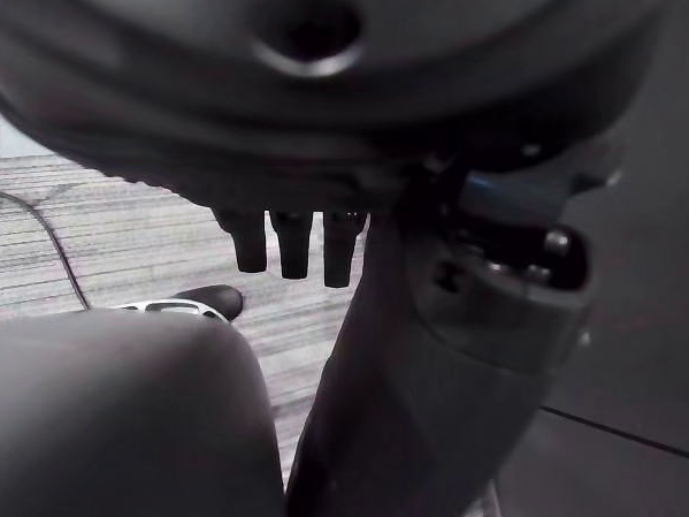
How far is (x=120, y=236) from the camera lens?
1.727 feet

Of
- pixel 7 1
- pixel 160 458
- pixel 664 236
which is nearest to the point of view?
pixel 7 1

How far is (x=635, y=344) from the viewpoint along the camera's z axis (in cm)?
29.0

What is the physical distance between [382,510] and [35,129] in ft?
0.327

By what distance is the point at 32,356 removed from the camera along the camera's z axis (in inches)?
2.85

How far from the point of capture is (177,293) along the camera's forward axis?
534 millimetres

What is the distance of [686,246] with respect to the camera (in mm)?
245

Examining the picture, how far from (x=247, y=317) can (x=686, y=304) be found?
0.599 meters

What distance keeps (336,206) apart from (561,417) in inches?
16.86

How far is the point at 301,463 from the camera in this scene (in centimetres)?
7.5

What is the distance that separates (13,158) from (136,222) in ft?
0.636

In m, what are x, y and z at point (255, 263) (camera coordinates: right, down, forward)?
(-0.048, 0.002, 0.185)

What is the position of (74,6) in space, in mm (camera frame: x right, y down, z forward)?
(-29, -27, 37)

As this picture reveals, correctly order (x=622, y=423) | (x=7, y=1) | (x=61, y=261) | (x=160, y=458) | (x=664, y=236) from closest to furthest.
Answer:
(x=7, y=1) < (x=160, y=458) < (x=664, y=236) < (x=622, y=423) < (x=61, y=261)

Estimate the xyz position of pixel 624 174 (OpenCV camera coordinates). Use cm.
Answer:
(21.5, -6.4, 27.5)

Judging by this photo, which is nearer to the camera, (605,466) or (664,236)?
(664,236)

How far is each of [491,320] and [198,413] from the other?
0.065m

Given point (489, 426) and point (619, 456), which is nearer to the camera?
point (489, 426)

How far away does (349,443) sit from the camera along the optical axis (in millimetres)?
64

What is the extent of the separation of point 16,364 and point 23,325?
0.060 meters

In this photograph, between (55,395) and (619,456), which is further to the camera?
(619,456)

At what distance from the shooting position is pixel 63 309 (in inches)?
19.29

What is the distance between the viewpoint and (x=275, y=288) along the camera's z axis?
68.7cm
